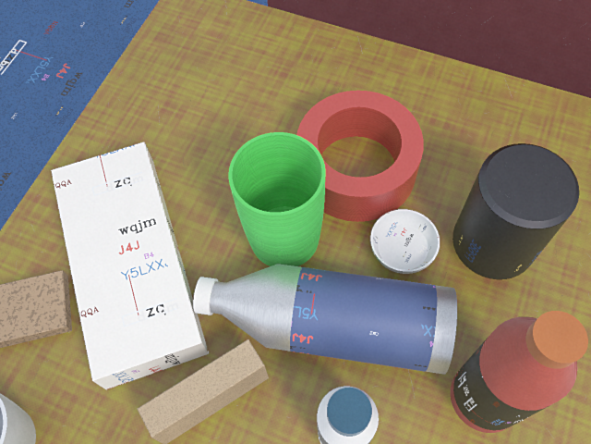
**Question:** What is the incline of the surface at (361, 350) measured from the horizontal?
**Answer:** 63°

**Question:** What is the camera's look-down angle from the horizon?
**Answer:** 63°

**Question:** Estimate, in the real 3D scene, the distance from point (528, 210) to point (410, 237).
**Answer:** 5.1 in

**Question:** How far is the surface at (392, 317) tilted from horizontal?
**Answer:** 12°

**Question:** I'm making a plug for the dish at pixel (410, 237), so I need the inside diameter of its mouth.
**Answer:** 2.3 in

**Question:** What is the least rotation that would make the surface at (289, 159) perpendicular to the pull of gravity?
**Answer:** 89°

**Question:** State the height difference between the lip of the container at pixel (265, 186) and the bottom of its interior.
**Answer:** 4.3 in

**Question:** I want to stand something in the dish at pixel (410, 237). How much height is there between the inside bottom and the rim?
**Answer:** 0.6 in

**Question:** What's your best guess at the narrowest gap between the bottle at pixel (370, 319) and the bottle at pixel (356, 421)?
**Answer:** 1.1 in

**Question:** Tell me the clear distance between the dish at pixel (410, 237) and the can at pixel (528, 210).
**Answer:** 0.6 in

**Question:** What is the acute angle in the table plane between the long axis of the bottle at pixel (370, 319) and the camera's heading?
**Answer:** 77°

